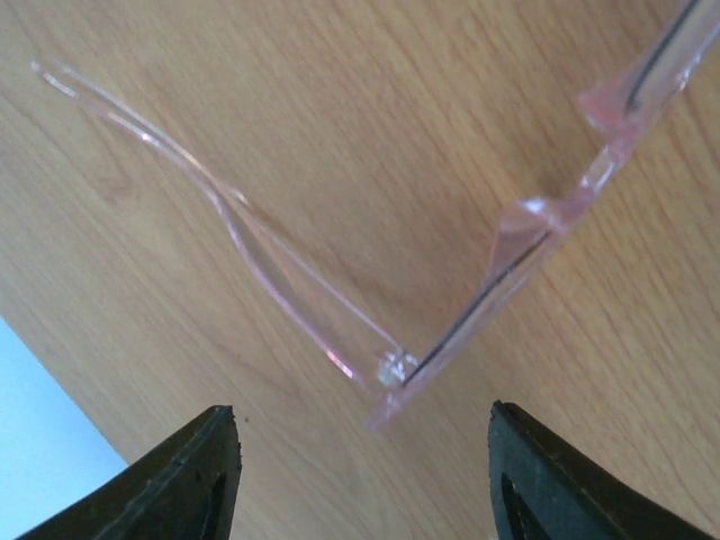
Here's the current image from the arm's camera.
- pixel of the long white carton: Not visible
- can see the sunglasses: Yes
